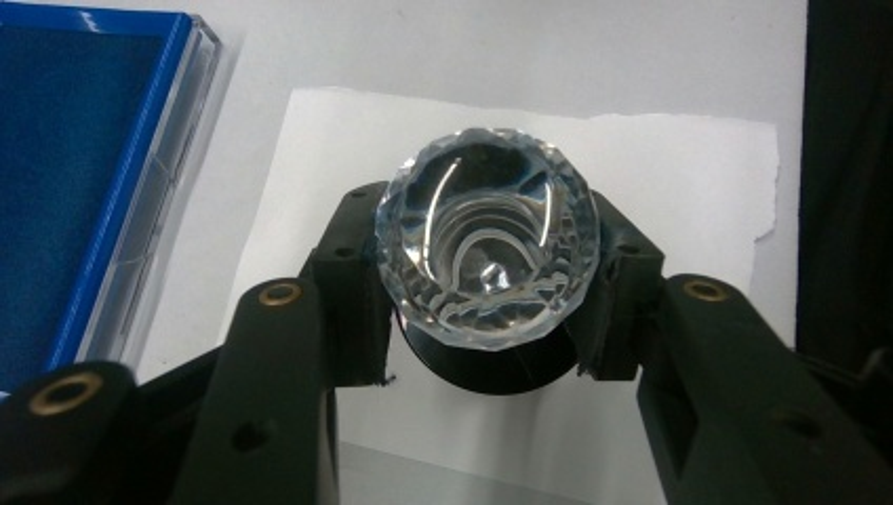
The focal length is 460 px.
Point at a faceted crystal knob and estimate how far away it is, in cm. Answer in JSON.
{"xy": [493, 167], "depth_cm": 9.8}
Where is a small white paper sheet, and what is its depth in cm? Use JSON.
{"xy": [683, 169], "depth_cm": 12.8}
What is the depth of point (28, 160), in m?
0.145
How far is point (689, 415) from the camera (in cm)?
7.2
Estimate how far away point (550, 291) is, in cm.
8.6
